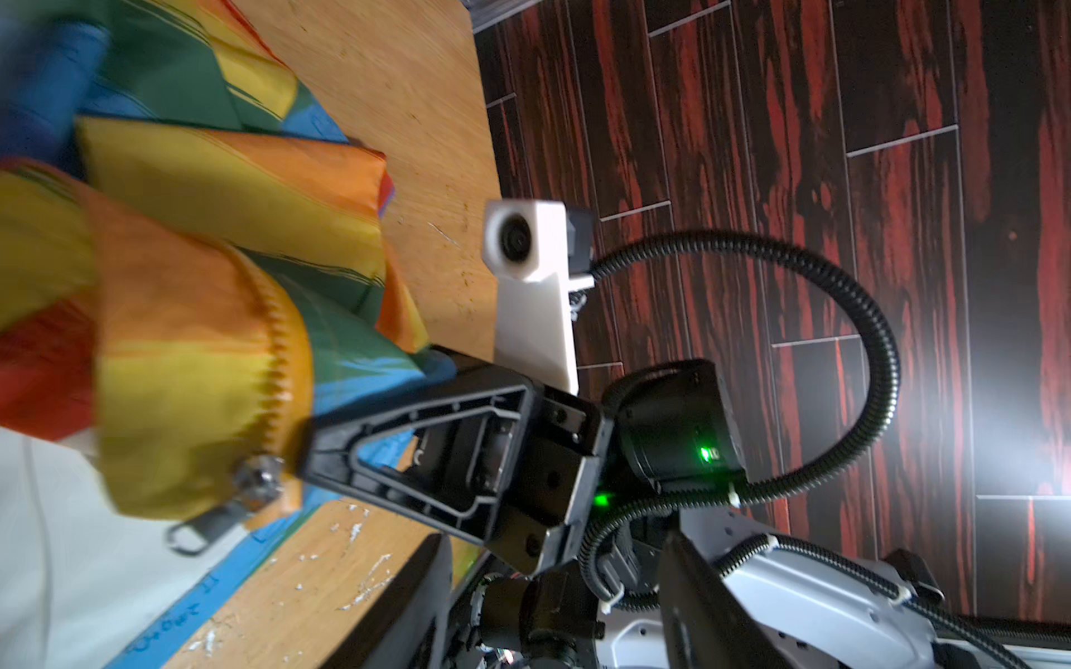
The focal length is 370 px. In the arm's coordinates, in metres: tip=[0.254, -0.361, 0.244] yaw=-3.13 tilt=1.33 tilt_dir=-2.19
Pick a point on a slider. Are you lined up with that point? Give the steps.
Slider: at (257, 475)
Going straight down, the gripper lands at: (78, 550)
Error right in the image ≈ -0.034 m, ignoring height (the point only appears right of the landing spot because of the viewpoint)
Error up in the image ≈ 0.018 m
Image right, in the arm's axes = (cos(yaw), sin(yaw)) = (cos(-3.13), sin(-3.13)) = (-1.000, -0.012)
Image up, in the arm's axes = (-sin(yaw), cos(yaw)) = (0.012, -1.000)
Move = error right * image right + error up * image up = -0.034 * (-1.000, -0.012) + 0.018 * (0.012, -1.000) = (0.034, -0.018) m
Target = tip + move = (0.254, -0.361) + (0.034, -0.018) = (0.288, -0.379) m
Distance to move = sqrt(0.034^2 + (-0.018)^2) = 0.038 m
Lined up (within 0.02 m)? 0.038 >= 0.02, so no
